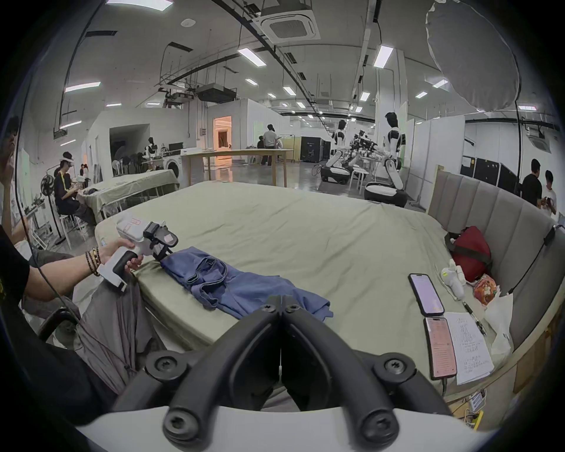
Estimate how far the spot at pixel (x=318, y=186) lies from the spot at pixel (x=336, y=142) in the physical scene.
1.16 metres.
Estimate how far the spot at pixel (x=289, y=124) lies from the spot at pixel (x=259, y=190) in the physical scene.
7.78 metres.
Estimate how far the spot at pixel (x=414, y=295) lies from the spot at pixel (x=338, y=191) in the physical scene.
3.13 metres.
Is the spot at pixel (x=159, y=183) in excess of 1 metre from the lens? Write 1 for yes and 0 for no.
1
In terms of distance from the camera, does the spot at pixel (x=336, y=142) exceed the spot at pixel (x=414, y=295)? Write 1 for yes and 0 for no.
1
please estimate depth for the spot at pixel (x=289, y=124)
7.30 metres.
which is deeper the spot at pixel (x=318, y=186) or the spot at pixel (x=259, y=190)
The spot at pixel (x=318, y=186).
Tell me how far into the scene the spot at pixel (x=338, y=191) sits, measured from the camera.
3.23 metres.
